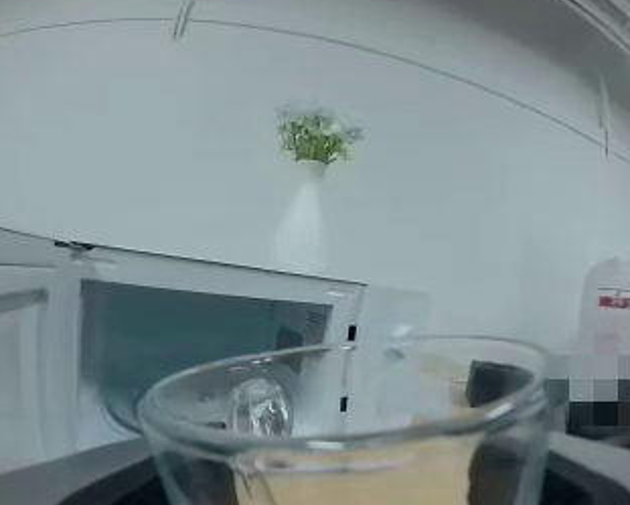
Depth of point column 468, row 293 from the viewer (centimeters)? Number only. 128.3
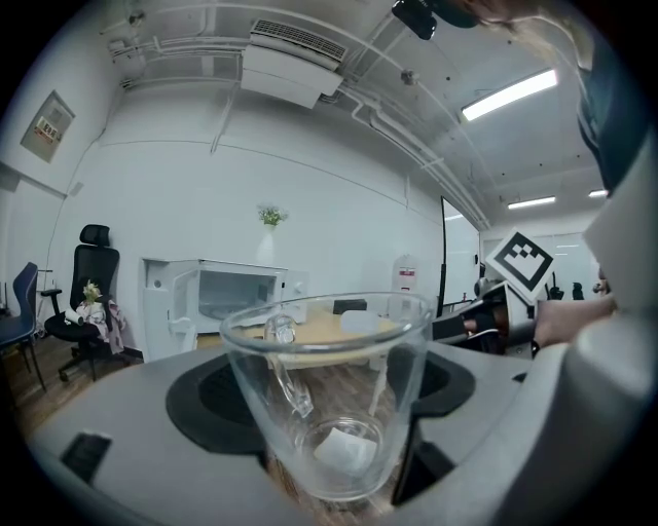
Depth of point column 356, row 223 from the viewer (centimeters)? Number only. 182.1
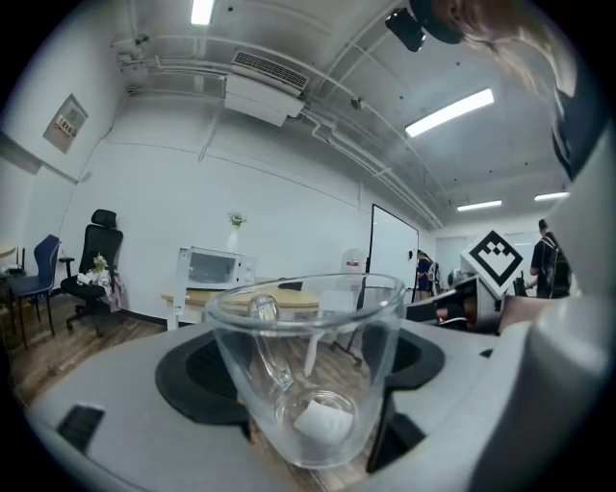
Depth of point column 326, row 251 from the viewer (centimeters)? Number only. 226.6
